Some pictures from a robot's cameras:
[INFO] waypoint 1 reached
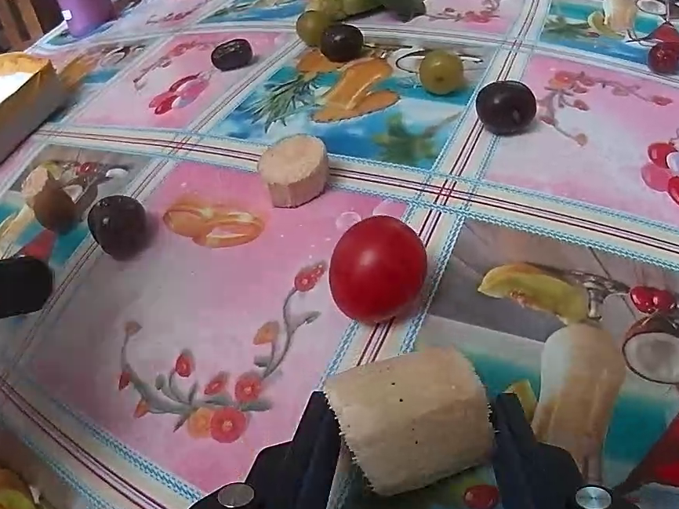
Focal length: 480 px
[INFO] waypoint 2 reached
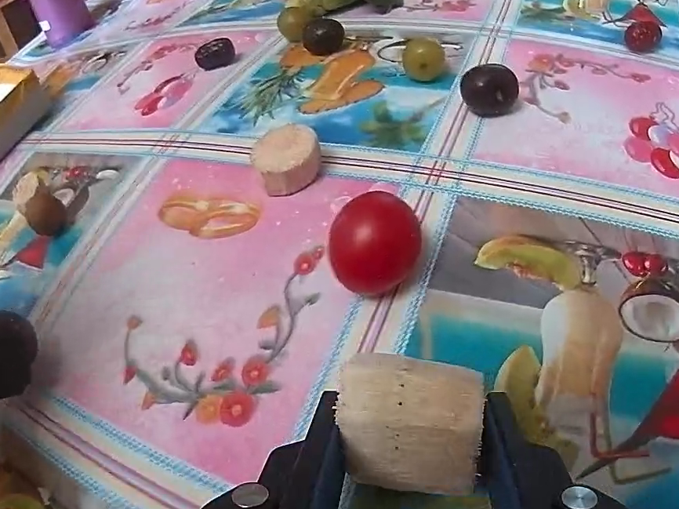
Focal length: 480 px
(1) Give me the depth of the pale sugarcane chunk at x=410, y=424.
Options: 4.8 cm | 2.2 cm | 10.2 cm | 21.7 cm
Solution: 10.2 cm
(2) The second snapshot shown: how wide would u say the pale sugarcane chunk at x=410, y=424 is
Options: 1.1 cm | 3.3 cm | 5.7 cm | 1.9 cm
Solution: 3.3 cm
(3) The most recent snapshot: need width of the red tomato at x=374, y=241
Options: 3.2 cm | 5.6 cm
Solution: 3.2 cm
